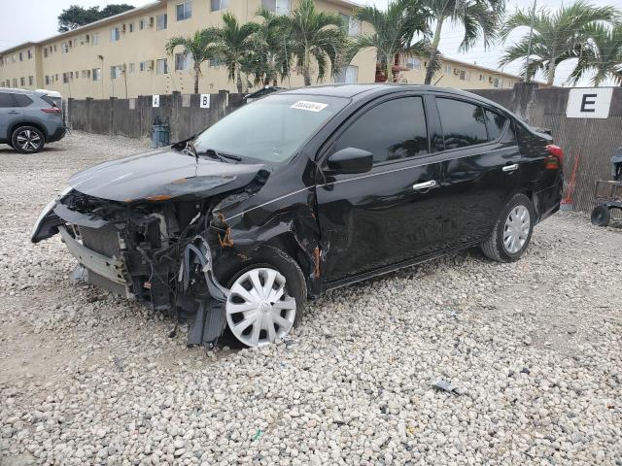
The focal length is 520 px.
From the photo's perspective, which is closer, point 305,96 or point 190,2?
point 305,96

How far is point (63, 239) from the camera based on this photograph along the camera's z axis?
3.75m

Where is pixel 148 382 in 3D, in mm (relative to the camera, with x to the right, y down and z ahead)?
(-941, 863, 2984)

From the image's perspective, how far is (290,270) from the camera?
3.36 meters

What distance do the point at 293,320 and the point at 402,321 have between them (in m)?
0.89

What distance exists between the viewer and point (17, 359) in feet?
10.5

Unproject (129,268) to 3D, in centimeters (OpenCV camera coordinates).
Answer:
(-111, 22, 315)

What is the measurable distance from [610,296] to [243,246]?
10.9 feet

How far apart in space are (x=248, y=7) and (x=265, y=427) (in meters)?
24.3

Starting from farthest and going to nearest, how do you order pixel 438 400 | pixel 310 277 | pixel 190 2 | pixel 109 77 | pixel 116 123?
pixel 109 77 → pixel 190 2 → pixel 116 123 → pixel 310 277 → pixel 438 400

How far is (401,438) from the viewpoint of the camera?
2535 millimetres

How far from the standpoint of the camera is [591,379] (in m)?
3.12

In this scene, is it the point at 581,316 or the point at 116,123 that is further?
the point at 116,123

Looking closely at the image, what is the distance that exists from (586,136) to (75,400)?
8.06 m

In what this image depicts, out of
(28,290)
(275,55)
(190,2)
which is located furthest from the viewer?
(190,2)

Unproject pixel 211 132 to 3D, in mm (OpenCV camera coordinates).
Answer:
(-848, -857, 4395)

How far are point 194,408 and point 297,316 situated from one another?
99 cm

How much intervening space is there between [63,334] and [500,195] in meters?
3.80

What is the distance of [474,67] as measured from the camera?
1566 inches

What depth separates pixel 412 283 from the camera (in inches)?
178

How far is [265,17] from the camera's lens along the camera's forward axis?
18.0 metres

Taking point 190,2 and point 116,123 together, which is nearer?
point 116,123

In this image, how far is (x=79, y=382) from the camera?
296 cm
